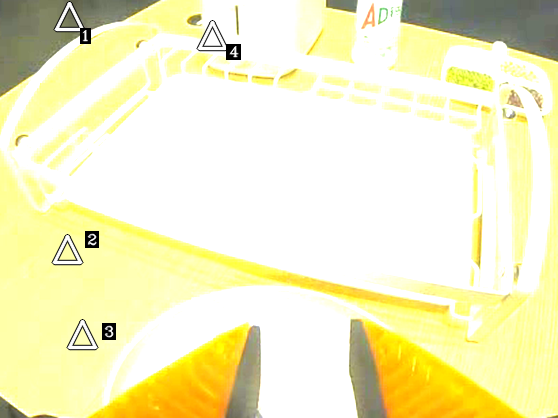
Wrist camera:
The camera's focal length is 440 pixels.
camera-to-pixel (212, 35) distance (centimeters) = 48.3
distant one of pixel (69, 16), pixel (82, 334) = pixel (69, 16)
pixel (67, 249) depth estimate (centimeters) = 33.3
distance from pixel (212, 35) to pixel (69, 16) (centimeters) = 64.8
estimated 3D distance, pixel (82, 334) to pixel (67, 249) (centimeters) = 9.3
